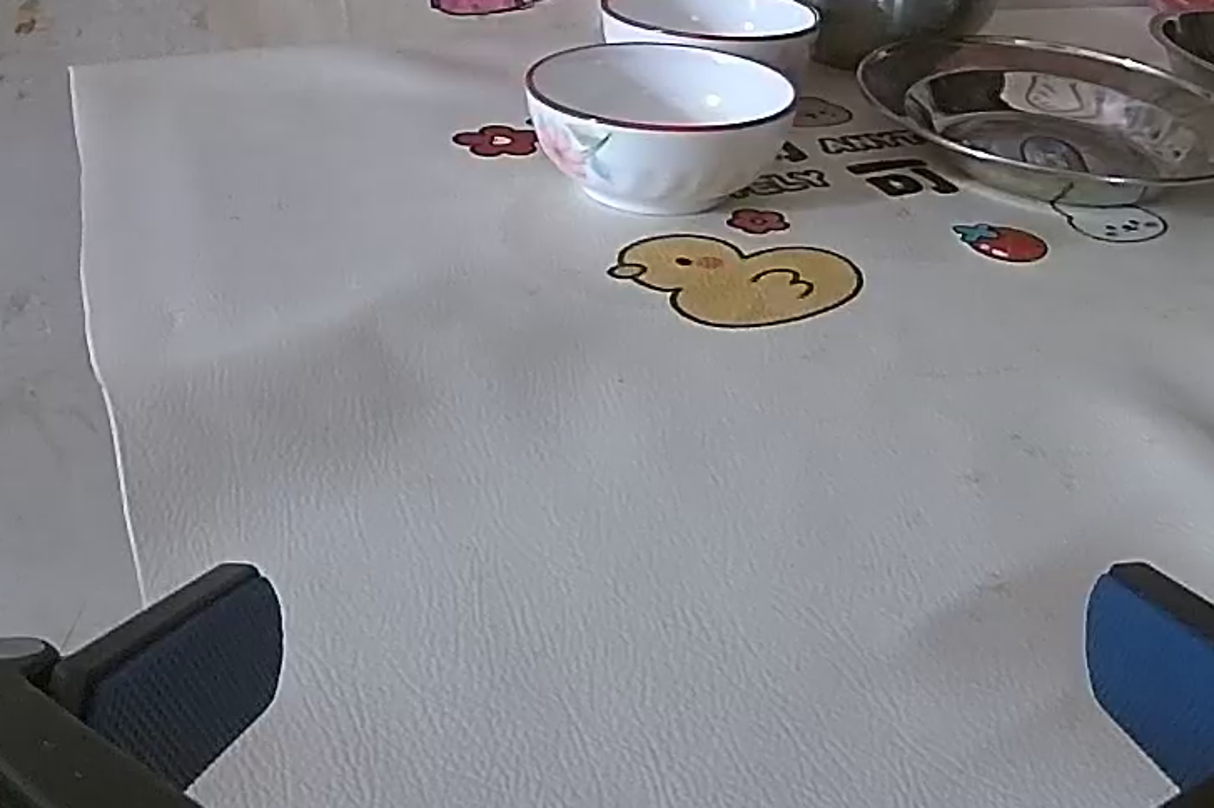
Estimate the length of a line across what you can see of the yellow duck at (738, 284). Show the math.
Actual size ≈ 7.3 cm
Endpoints: (610, 270), (856, 298)
Size in the image = √((856 - 610)² + (298 - 270)²) = 248 px
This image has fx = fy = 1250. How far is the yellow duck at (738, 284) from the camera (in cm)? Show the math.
Depth = focal length × actual size / size in the image = 1250 × 7.3 / 248 = 36.8 cm
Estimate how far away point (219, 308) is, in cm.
33.1
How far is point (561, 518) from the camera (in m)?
0.263
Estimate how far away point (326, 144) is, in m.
0.444
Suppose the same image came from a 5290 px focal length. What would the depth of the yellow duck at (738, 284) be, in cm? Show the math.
Depth = focal length × actual size / size in the image = 5290 × 7.3 / 248 = 155.7 cm
